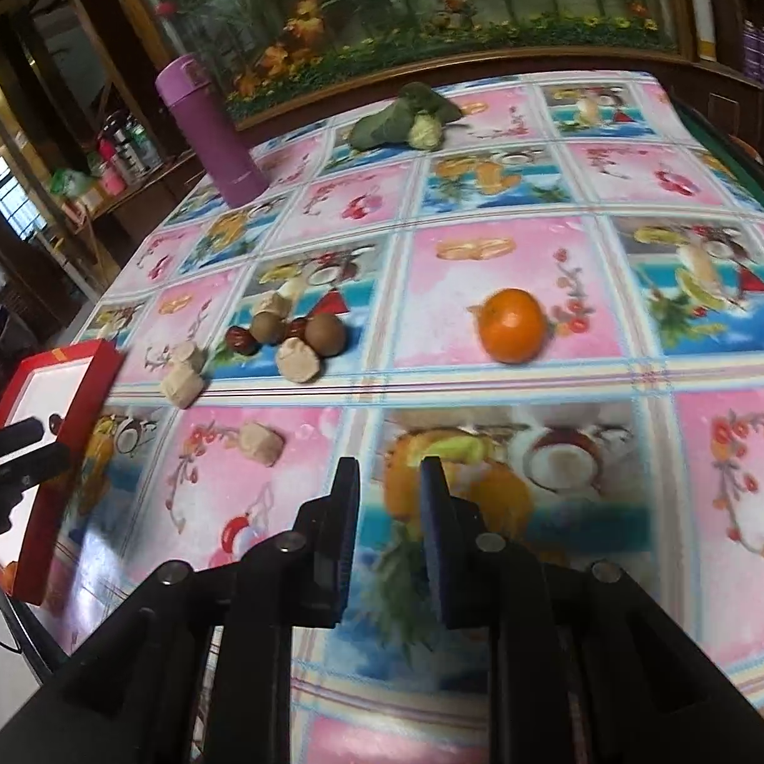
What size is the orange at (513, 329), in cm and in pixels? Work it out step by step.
Actual size ≈ 3.4 cm
Endpoints: (494, 294), (530, 359)
Size in the image = √((530 − 494)² + (359 − 294)²) = 74 px
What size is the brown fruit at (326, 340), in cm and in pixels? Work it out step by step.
Actual size ≈ 2.5 cm
Endpoints: (326, 313), (326, 357)
Size in the image = 357 − 313 = 44 px
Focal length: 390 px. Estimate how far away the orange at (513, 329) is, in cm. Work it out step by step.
Depth = focal length × actual size / size in the image = 390 × 3.4 / 74 = 17.9 cm
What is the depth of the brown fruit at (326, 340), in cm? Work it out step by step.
Depth = focal length × actual size / size in the image = 390 × 2.5 / 44 = 22.2 cm
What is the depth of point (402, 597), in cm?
13.3
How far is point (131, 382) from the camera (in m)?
0.288
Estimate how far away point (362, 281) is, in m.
0.257
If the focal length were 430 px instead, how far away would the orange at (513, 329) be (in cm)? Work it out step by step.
Depth = focal length × actual size / size in the image = 430 × 3.4 / 74 = 19.8 cm
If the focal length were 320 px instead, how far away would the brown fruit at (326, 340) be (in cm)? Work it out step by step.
Depth = focal length × actual size / size in the image = 320 × 2.5 / 44 = 18.2 cm
